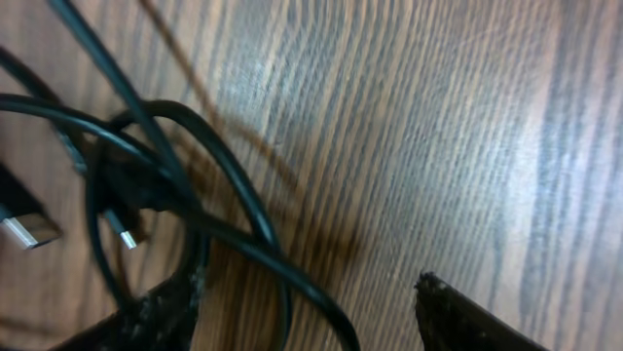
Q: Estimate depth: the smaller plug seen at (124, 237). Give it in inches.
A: approximately 4.7 inches
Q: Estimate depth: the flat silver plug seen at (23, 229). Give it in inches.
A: approximately 4.6 inches
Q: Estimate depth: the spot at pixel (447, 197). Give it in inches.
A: approximately 4.7 inches
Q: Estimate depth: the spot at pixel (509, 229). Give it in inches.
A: approximately 4.7 inches
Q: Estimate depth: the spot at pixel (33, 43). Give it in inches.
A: approximately 4.5 inches
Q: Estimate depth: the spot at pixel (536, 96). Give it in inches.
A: approximately 4.4 inches
